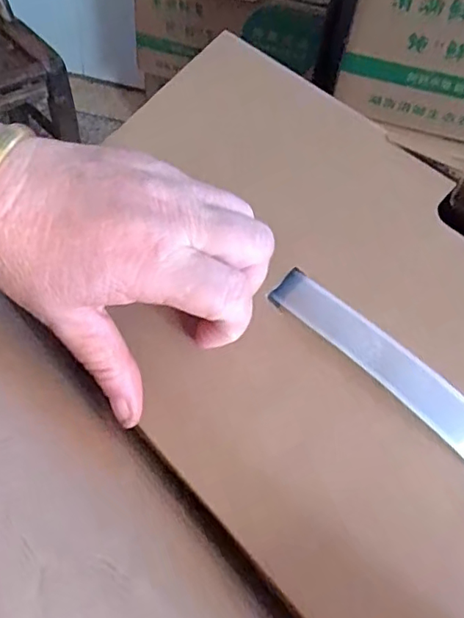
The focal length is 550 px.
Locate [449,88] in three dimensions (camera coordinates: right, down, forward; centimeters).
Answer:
(25.7, -26.1, 64.3)

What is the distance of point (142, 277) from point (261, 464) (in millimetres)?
91

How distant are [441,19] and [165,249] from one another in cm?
52.8

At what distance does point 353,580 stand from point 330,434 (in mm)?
50

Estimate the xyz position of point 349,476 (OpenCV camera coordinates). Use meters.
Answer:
(0.045, 0.064, 0.227)

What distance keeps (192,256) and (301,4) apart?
878mm

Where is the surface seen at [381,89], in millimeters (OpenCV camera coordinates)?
(183, -269, 663)

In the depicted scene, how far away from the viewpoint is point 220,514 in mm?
227

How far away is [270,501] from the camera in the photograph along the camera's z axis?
0.23 metres

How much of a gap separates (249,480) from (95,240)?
0.11 metres

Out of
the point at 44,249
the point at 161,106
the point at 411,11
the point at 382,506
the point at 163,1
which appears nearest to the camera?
the point at 44,249

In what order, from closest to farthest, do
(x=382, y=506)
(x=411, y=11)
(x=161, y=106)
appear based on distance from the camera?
(x=382, y=506) → (x=161, y=106) → (x=411, y=11)

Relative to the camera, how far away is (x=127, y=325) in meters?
0.25

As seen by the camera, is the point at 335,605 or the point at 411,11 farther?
the point at 411,11

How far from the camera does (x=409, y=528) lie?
0.22 metres

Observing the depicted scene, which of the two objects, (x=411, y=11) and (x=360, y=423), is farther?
(x=411, y=11)

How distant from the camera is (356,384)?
0.24 meters

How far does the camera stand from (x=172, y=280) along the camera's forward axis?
8.06 inches

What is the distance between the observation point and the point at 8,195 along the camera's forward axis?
0.644ft

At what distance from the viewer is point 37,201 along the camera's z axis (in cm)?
19.8

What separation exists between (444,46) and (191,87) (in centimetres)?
43.2

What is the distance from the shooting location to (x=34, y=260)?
0.20m

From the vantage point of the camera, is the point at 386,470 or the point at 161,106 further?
the point at 161,106
